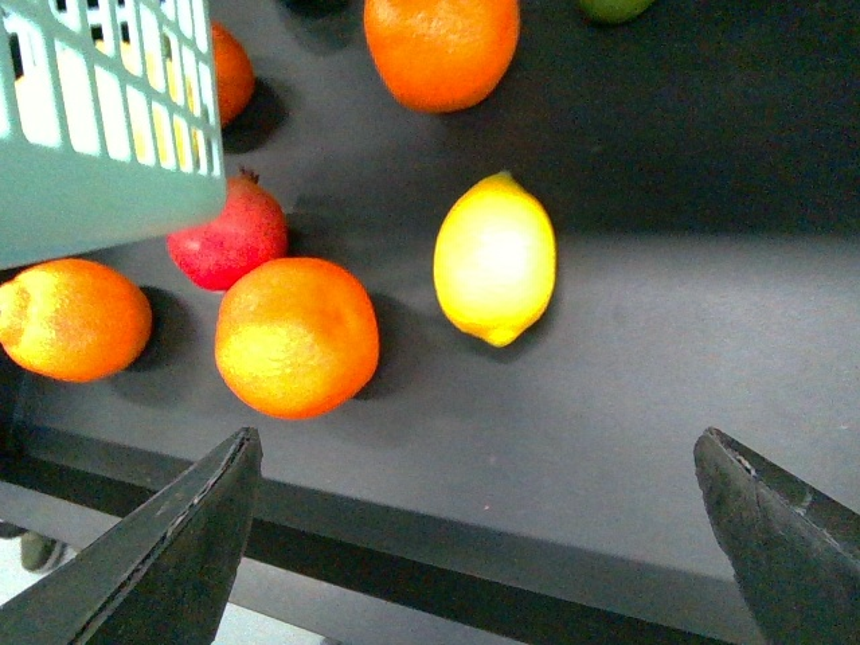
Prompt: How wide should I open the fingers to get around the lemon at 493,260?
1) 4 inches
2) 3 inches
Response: 2

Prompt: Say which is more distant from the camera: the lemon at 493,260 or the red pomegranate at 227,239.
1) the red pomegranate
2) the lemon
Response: 1

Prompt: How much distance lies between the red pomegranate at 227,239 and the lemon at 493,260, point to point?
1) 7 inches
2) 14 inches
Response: 1

